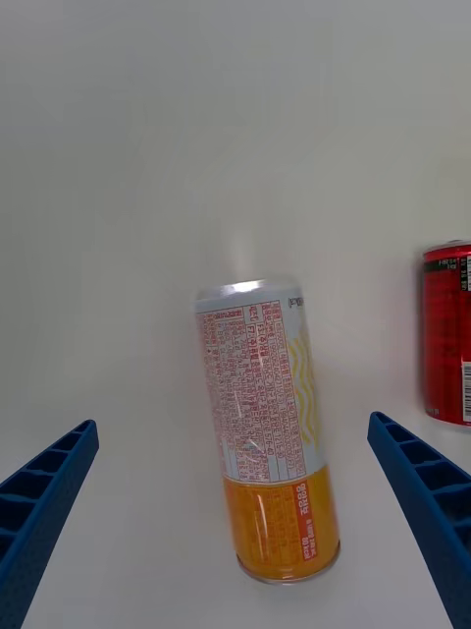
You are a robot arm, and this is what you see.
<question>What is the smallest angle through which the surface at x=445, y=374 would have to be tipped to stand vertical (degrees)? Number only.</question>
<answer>9</answer>
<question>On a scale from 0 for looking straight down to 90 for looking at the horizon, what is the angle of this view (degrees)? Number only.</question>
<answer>16</answer>
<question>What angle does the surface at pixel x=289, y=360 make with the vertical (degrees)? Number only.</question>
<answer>79</answer>
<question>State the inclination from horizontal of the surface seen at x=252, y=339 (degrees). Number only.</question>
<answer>21</answer>
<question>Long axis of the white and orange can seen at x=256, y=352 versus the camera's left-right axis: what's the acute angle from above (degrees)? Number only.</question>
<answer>81</answer>
